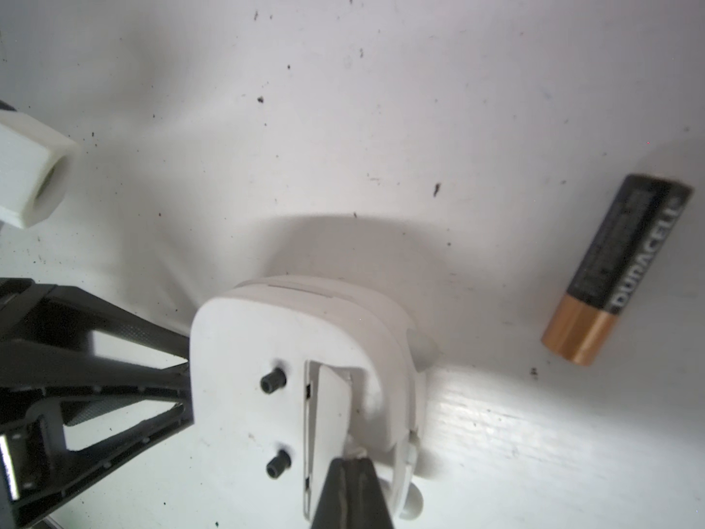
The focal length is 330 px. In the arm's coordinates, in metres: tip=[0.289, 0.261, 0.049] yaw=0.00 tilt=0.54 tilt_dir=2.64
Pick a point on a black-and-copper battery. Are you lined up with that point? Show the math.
Black-and-copper battery: pixel (650, 201)
Where the gripper would land: (397, 401)
Error right in the image ≈ 0.064 m
Error up in the image ≈ 0.073 m
Image right, in the arm's axes = (cos(yaw), sin(yaw)) = (cos(0.00), sin(0.00)) = (1.000, 0.000)
Image up, in the arm's axes = (-sin(yaw), cos(yaw)) = (0.000, 1.000)
Move = error right · image right + error up · image up = 0.064 · (1.000, 0.000) + 0.073 · (0.000, 1.000) = (0.064, 0.073) m
Target = tip + move = (0.289, 0.261) + (0.064, 0.073) = (0.353, 0.334) m
Length of the move = √(0.064² + 0.073²) = 0.097 m
Lined up (within 0.02 m)? 0.097 ≥ 0.02, so no
